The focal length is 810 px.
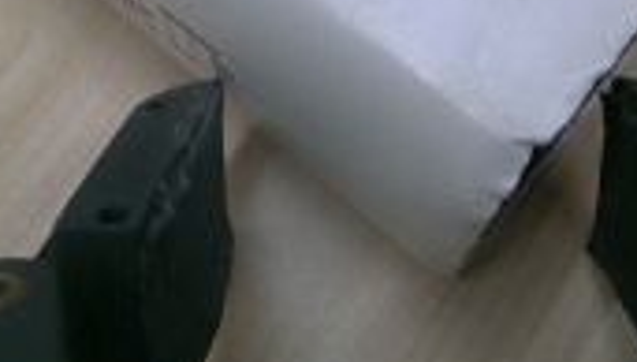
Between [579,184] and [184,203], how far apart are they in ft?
0.197

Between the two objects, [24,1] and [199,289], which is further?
[24,1]

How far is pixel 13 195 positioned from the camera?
0.113 metres

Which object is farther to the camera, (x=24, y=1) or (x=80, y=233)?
(x=24, y=1)

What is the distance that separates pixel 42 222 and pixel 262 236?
30mm

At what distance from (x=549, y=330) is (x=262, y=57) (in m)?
0.052

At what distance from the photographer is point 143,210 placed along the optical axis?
69mm

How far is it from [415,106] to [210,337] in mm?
39

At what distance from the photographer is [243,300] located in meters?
0.108

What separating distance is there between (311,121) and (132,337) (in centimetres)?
2.9

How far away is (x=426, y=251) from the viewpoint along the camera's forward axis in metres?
0.102

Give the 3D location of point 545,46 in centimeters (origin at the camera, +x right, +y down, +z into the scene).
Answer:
(2.2, -1.3, 7.6)

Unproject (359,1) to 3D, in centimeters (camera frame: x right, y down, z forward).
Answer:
(0.4, -1.7, 7.7)

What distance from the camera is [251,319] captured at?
10.7cm

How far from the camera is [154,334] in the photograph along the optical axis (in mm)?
71

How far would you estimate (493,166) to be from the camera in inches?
2.96

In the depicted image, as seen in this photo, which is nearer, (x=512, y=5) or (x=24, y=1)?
(x=512, y=5)

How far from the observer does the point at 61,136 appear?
4.57 inches

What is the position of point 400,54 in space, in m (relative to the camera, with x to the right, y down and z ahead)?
(0.008, -0.012, 0.076)

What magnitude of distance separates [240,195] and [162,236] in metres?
0.042

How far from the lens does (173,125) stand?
0.083 m
